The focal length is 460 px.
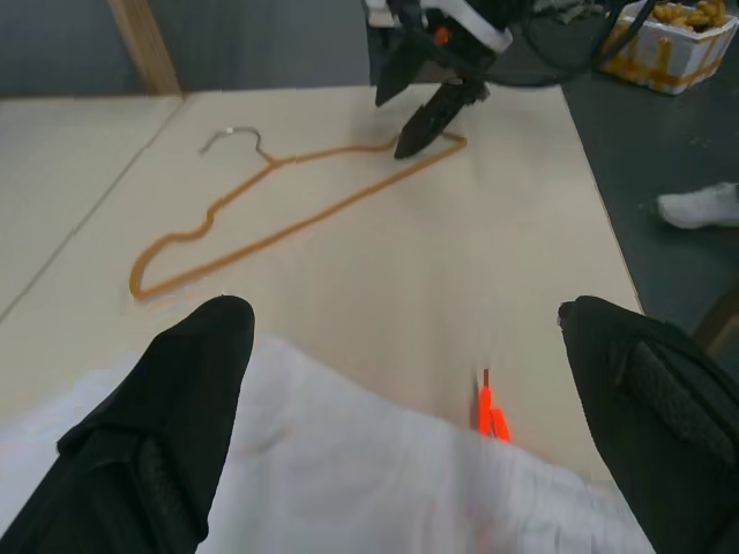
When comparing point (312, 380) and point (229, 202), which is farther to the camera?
point (229, 202)

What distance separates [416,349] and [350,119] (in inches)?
10.60

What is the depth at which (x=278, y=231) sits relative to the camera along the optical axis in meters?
0.325

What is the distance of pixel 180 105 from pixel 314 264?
31.6 centimetres

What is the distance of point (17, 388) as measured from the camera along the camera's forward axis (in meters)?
0.248

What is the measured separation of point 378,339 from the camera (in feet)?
0.813

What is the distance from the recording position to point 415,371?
233 millimetres

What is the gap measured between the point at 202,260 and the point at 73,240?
0.379 feet

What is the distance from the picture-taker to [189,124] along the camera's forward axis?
0.461 meters

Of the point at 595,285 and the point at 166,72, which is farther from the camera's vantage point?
the point at 166,72

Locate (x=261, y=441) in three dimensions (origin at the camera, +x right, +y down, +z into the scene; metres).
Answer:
(-0.046, 0.070, 0.197)

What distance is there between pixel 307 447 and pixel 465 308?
11.9 centimetres

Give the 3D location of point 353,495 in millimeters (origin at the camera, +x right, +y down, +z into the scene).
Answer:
(-5, 86, 180)

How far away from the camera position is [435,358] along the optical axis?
237mm

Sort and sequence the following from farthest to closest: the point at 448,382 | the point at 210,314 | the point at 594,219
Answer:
the point at 594,219, the point at 448,382, the point at 210,314

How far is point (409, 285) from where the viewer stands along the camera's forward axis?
27.6 centimetres

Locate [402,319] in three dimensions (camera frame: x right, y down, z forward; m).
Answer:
(0.020, 0.022, 0.258)

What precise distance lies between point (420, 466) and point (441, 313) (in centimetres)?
9.2

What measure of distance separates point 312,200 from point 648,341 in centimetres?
29.8

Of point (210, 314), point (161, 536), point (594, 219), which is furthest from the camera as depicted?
point (594, 219)

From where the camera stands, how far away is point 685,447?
6.2 centimetres

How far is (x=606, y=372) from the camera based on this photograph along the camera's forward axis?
7.9 centimetres

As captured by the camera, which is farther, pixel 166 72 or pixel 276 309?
pixel 166 72
